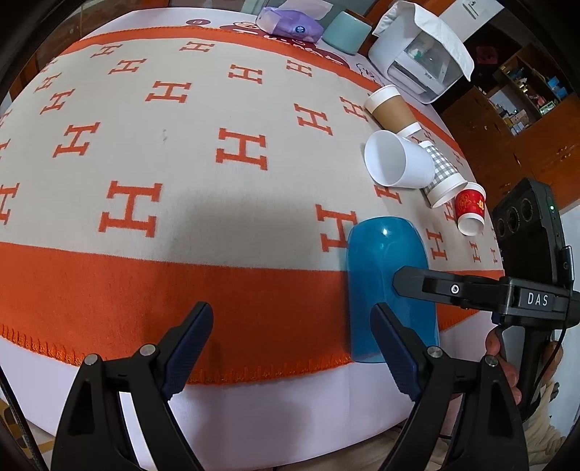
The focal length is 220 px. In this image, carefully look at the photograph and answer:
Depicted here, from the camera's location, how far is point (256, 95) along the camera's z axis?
21.4 cm

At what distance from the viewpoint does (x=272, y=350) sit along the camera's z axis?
137mm

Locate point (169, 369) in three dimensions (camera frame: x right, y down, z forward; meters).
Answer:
(-0.043, 0.044, 0.063)

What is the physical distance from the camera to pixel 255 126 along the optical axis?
0.642 feet

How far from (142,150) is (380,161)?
24.2 cm

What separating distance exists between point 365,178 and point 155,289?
0.23 metres

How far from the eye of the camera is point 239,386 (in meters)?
0.12

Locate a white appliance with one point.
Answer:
(420, 61)

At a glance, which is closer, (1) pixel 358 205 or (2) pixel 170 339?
(2) pixel 170 339

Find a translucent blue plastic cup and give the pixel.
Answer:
(390, 286)

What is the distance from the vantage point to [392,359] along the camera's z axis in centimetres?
8.1

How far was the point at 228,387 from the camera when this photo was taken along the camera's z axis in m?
0.12

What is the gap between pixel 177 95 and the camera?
173mm

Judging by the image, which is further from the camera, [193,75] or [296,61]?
[296,61]

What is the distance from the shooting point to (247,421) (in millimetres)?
113

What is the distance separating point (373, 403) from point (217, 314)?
15.4 centimetres

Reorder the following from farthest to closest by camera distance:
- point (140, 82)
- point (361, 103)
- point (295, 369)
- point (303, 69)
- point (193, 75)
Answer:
point (361, 103) → point (303, 69) → point (193, 75) → point (140, 82) → point (295, 369)

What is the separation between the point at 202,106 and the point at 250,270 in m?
0.17

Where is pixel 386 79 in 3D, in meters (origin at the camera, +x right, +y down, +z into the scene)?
(0.288, -0.489, 0.473)
